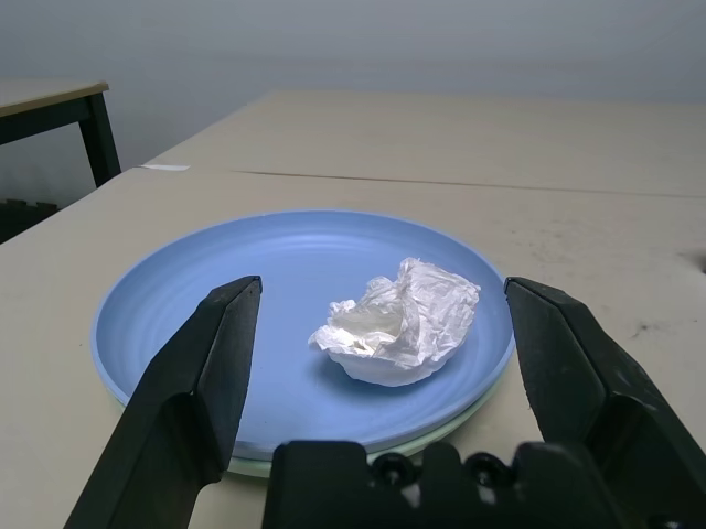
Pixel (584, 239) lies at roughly 34.6cm from the camera.
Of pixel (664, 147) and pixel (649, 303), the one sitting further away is pixel (664, 147).
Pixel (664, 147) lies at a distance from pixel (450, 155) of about 32.5cm.
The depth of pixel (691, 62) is 106.9cm.
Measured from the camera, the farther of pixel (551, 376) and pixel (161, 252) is pixel (161, 252).
